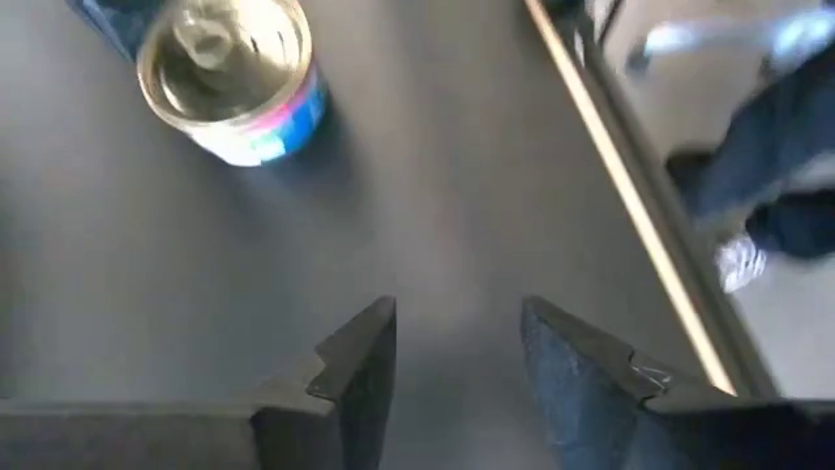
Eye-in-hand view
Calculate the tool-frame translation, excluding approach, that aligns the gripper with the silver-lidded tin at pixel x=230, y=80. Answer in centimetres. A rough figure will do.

Left 11 cm and up 6 cm

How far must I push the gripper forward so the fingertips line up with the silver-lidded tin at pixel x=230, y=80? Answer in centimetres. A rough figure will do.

Around 13 cm

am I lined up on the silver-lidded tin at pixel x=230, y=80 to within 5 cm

Nope

